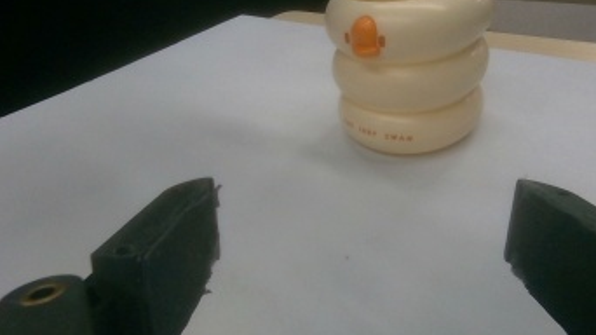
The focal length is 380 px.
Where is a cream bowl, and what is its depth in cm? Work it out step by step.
Position in the image: (408, 14)
Opposite edges: (326, 14), (490, 14)
Span in the image = 490 - 326 = 164 px
Physical span ≈ 9.6 cm
Distance = focal length * physical span / span in the image = 380 * 9.6 / 164 = 22.2 cm
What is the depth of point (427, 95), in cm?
23.1
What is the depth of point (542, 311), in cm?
16.5
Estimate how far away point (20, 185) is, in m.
0.302
